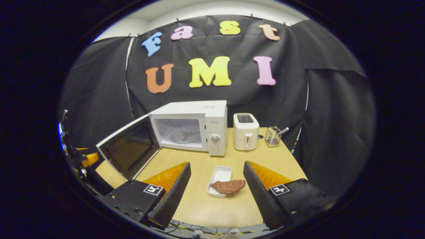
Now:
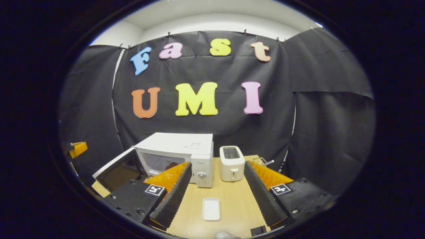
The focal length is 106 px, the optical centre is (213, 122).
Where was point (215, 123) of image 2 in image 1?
[229, 94]
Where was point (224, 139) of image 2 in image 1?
[238, 109]
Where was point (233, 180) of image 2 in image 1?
[247, 149]
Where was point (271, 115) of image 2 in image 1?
[284, 89]
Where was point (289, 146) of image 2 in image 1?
[302, 122]
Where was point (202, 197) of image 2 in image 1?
[213, 166]
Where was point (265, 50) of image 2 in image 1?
[274, 31]
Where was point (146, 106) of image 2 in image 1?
[160, 82]
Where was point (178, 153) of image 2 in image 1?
[192, 114]
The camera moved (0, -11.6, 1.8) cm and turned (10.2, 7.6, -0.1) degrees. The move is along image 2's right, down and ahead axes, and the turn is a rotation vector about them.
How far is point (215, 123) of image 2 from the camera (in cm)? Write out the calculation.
In image 1: (229, 94)
Lens distortion: too large to triangulate
Estimated depth ≈ 88.6 cm
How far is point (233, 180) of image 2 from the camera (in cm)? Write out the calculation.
In image 1: (247, 149)
Lens distortion: too large to triangulate
Estimated depth ≈ 50.9 cm
